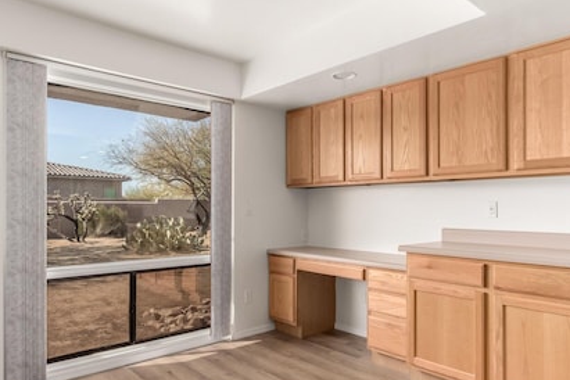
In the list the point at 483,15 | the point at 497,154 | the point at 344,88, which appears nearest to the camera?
the point at 483,15

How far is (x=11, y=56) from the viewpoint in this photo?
9.44 feet

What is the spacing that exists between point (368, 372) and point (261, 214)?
5.87ft

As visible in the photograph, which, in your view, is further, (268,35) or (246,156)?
(246,156)

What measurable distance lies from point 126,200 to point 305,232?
1.97 m

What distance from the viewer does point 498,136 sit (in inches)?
114

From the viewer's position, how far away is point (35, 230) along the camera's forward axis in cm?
295

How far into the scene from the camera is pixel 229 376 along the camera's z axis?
3168 millimetres

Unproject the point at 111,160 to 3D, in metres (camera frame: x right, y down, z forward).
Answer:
(-1.42, -0.24, 3.53)

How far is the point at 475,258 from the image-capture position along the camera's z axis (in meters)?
2.71

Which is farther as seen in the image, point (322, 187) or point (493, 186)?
point (322, 187)

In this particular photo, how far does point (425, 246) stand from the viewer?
311 centimetres

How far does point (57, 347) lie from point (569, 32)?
159 inches

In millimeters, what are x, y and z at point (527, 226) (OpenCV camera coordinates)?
(1714, 263, 3081)

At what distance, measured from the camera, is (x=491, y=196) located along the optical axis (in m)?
3.28

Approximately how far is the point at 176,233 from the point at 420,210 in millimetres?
2180

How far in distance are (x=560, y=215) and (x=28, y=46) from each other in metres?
3.71

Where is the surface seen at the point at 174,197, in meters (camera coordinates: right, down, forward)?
(-1.01, 0.07, 3.90)

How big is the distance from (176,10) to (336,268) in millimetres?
2341

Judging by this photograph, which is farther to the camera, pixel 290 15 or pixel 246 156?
pixel 246 156

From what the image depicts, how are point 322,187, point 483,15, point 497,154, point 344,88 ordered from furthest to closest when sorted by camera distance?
point 322,187 > point 344,88 > point 497,154 > point 483,15

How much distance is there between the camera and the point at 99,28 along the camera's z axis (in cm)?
316

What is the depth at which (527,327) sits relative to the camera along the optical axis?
2.49 meters
